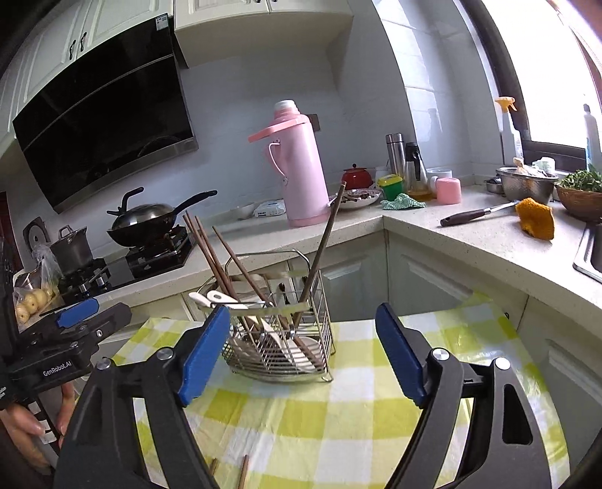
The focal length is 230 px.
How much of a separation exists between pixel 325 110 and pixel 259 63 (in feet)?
1.407

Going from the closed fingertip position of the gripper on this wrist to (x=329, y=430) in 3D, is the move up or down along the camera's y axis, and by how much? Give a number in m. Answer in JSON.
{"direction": "down", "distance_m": 0.178}

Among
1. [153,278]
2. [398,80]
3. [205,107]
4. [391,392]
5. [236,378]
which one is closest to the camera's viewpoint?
[391,392]

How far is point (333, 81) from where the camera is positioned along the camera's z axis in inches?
39.26

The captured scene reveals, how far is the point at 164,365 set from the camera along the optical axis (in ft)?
0.217

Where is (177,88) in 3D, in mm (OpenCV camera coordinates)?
(-485, -622, 643)

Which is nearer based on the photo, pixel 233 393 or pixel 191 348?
pixel 191 348

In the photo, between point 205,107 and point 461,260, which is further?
point 205,107

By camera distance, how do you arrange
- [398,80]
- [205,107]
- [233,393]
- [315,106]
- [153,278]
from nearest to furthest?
[233,393] < [153,278] < [398,80] < [205,107] < [315,106]

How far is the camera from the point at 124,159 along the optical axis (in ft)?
2.433

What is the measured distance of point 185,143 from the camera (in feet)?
2.738

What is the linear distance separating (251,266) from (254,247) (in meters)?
0.060

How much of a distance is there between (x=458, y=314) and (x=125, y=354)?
0.703 meters

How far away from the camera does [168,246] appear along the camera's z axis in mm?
694

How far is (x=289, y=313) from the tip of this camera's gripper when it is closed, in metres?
0.109

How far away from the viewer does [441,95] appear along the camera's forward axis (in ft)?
2.101

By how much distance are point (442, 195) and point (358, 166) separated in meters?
0.595

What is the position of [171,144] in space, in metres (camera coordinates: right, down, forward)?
(-0.559, -0.443, 0.804)

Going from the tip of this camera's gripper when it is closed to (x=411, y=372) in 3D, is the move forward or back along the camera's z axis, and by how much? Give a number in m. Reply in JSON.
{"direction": "back", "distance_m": 0.058}

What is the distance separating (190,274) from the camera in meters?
0.511

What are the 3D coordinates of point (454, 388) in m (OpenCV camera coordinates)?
(0.049, 0.046, 0.053)

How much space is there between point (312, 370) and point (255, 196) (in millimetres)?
948

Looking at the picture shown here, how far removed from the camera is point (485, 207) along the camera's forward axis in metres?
0.487

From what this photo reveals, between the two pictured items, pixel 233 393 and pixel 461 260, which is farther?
pixel 461 260

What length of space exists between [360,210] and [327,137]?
1.964ft

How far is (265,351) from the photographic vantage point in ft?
0.908

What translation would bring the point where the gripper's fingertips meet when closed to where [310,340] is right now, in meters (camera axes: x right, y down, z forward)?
(0.009, 0.086, 0.163)
